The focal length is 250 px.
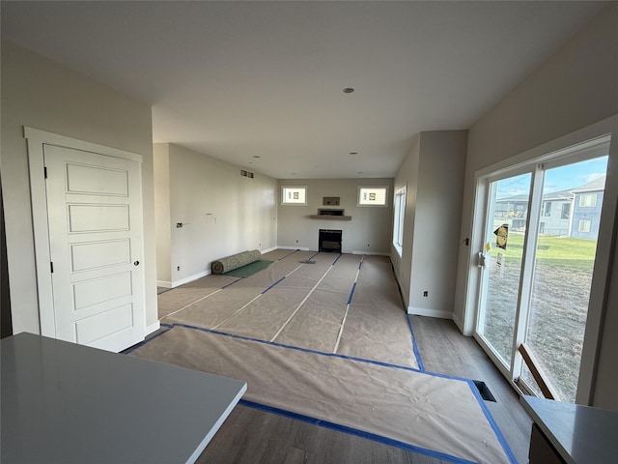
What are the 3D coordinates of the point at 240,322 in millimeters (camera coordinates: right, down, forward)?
(-924, 1226, 3354)

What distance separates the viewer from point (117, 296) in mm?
2619

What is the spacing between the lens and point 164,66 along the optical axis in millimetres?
2039

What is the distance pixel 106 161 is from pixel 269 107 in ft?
5.75

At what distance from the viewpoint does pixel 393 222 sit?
794 cm

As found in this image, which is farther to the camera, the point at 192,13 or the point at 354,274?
the point at 354,274

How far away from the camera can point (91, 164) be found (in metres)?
2.32

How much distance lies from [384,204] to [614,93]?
23.8ft

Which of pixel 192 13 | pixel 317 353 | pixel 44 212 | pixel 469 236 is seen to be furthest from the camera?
pixel 469 236

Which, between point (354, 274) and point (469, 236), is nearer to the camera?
point (469, 236)

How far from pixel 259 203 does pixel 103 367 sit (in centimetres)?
728

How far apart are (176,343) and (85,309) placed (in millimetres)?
936

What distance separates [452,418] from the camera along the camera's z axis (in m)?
1.86

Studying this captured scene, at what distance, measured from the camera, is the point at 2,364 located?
38.6 inches

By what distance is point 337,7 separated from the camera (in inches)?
55.2

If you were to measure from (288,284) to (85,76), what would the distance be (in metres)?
4.08

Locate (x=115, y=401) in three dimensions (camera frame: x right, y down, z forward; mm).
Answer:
(-646, 566, 825)

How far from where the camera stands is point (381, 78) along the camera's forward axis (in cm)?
215

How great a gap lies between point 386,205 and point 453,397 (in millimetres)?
6919

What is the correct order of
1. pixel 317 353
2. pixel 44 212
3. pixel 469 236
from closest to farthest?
1. pixel 44 212
2. pixel 317 353
3. pixel 469 236

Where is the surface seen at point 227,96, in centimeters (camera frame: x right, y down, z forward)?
(-84, -140, 254)

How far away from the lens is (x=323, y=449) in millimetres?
1633
